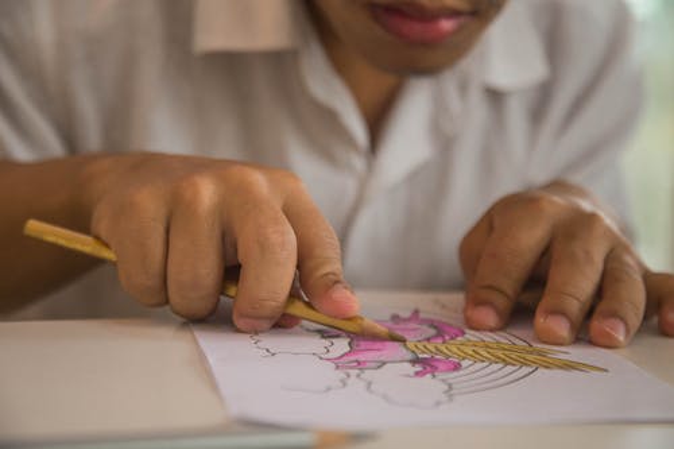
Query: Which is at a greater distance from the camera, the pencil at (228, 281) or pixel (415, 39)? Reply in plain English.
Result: Pixel (415, 39) is further away.
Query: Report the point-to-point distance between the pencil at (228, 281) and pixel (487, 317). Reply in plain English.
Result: Best guess: 108 millimeters.
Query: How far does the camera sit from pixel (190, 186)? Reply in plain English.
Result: It's roughly 515 millimeters from the lens.
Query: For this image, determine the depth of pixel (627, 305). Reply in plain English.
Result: The camera is 537 millimeters from pixel (627, 305).
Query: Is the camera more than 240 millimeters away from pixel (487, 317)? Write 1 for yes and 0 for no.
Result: 1
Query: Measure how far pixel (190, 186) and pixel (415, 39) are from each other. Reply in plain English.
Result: Straight line: 210 millimeters.
